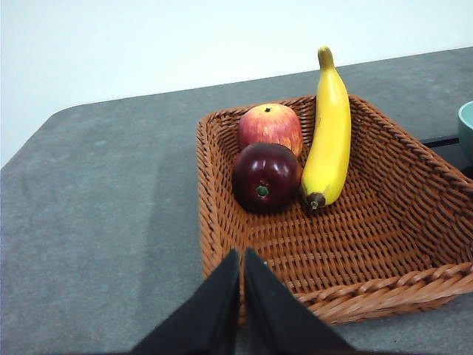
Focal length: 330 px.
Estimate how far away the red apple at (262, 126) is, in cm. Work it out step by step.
Actual span: about 6.6 cm
Edge pixels: (238, 123), (301, 131)
Apparent span = sqrt((301 - 238)^2 + (131 - 123)^2) = 64 px
Distance = focal length * actual span / apparent span = 330 * 6.6 / 64 = 34.0 cm
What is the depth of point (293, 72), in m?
0.702
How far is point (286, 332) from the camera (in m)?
0.072
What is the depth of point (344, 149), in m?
0.327
